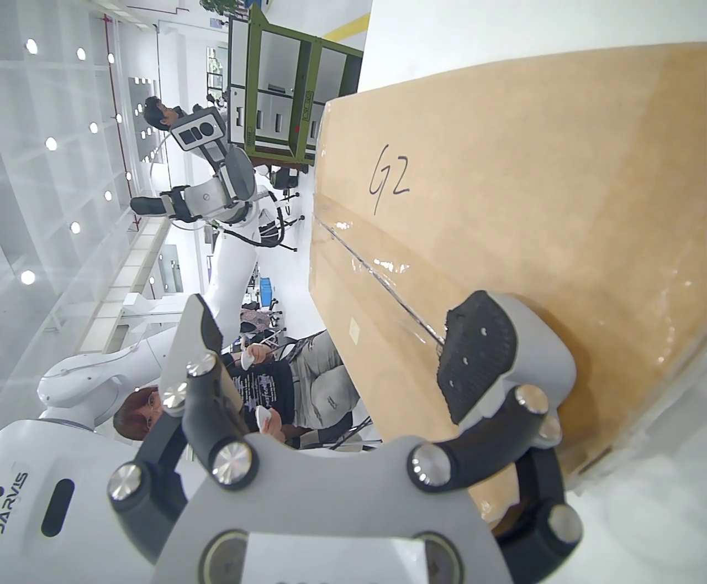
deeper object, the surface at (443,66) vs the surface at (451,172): the surface at (443,66)
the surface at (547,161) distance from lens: 8.1 centimeters
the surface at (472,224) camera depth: 10.6 centimeters
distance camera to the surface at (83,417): 42.7 centimeters
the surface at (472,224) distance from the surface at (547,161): 3.3 centimeters
